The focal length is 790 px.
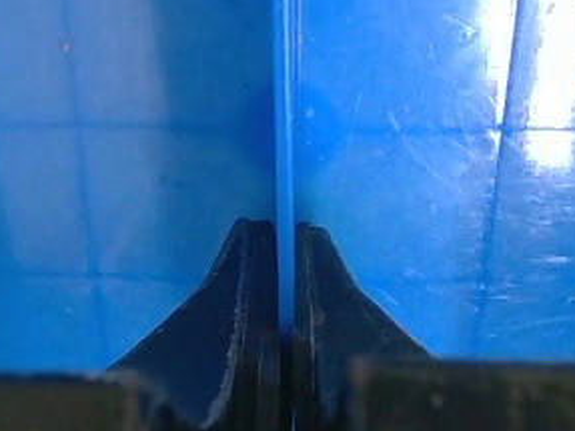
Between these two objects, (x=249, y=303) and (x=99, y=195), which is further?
(x=99, y=195)

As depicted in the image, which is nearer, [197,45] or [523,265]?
[197,45]

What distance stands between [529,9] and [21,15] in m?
0.105

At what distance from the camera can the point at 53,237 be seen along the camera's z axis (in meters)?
0.186

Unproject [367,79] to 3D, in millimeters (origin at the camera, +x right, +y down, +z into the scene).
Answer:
(17, -29, 164)

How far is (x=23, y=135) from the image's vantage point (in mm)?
173

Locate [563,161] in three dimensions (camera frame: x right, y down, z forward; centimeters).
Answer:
(6.2, -1.2, 17.4)

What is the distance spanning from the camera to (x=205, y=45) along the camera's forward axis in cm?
16.1

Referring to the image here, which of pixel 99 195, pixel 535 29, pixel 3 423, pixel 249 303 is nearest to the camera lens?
pixel 3 423

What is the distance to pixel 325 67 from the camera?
16.3cm

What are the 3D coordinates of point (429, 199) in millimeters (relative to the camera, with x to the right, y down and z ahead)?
(32, -4, 179)

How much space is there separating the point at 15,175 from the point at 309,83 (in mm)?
70

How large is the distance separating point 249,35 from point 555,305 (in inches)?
3.91

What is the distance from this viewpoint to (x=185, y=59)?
0.534 feet

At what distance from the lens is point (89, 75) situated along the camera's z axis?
16.5cm

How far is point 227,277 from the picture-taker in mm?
108

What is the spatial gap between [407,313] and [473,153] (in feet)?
0.146

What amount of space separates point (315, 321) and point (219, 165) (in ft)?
0.286

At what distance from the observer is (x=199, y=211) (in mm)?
181

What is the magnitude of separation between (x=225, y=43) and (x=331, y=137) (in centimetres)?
3.1

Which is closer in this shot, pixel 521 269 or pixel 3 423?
pixel 3 423

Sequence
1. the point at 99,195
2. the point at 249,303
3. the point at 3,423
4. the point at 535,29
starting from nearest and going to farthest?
the point at 3,423 < the point at 249,303 < the point at 535,29 < the point at 99,195

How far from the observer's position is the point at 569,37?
0.522 feet
